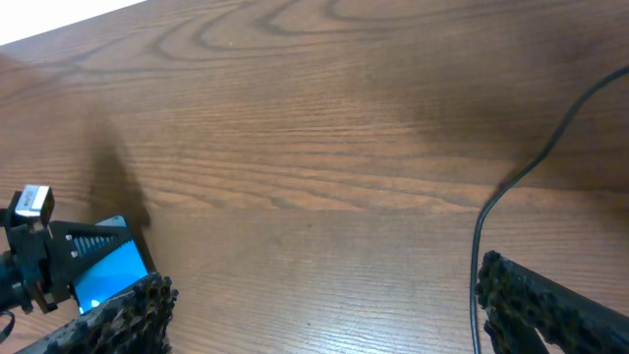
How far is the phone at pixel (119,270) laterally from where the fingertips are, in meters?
left by 0.228

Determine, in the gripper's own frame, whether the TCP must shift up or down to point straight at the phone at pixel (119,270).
down

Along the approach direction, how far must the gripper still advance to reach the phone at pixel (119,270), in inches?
8.6

